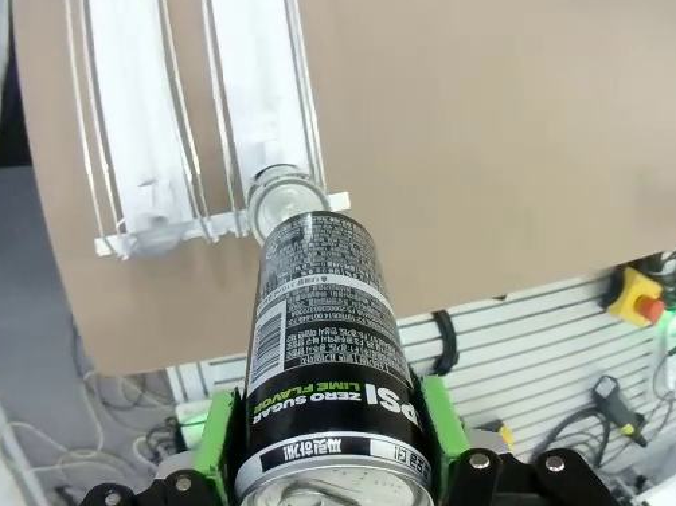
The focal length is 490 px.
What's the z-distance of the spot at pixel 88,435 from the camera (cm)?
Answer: 142.9 centimeters.
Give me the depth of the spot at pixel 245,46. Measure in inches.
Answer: 16.2 inches.
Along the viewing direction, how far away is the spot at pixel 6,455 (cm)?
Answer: 133.7 centimeters.
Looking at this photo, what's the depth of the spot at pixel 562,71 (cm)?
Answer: 47.7 centimeters.
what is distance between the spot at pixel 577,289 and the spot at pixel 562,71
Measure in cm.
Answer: 37.4 centimeters.
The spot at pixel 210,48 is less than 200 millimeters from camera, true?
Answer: No.
